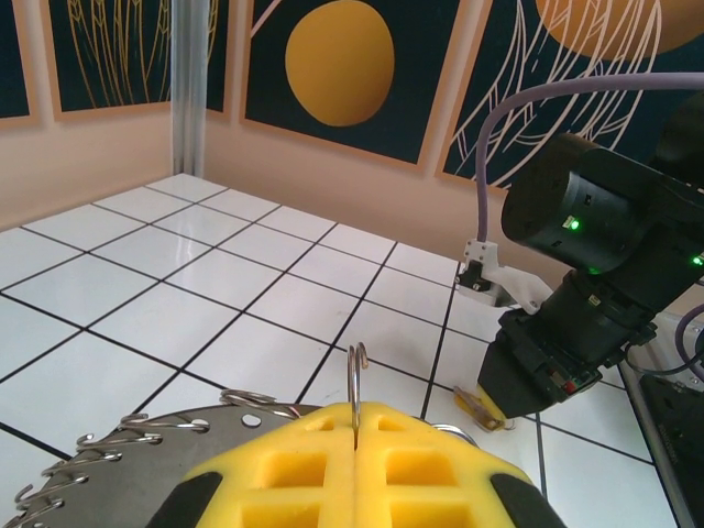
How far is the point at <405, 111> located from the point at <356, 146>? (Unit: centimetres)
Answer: 9.5 centimetres
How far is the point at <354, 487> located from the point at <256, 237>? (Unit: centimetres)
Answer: 56.3 centimetres
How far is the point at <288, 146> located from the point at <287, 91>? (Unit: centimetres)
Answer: 8.8 centimetres
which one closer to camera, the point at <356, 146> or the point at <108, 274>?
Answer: the point at <108, 274>
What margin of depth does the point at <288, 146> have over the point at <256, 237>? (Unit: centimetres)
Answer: 13.8 centimetres
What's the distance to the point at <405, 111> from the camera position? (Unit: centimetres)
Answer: 66.1 centimetres
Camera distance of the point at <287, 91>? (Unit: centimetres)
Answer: 70.6 centimetres
